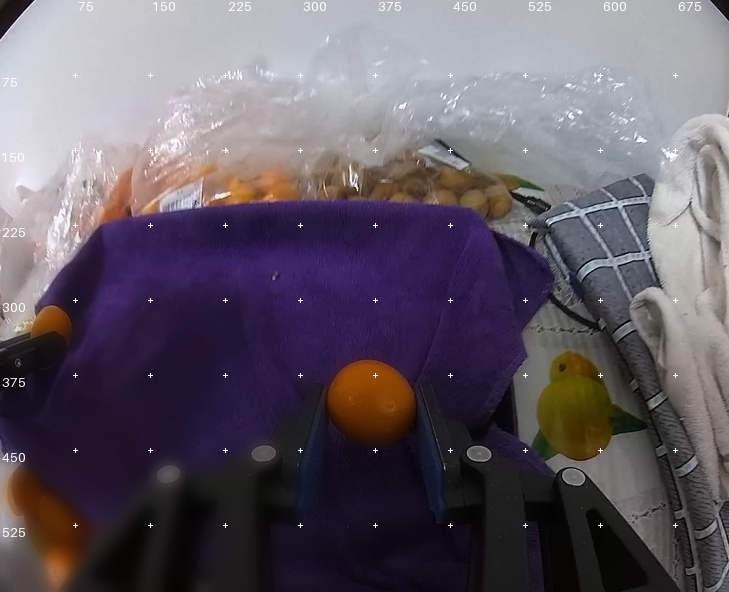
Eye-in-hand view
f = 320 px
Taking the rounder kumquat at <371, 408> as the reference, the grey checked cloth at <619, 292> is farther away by 4.0 cm.
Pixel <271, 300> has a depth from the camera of 18.7 cm.
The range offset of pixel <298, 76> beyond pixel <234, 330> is 3.5 cm.
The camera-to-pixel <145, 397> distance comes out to 14.6 cm.
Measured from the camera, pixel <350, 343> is 16.5 cm away.
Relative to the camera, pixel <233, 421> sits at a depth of 13.9 cm.
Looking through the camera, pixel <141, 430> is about 13.3 cm away.
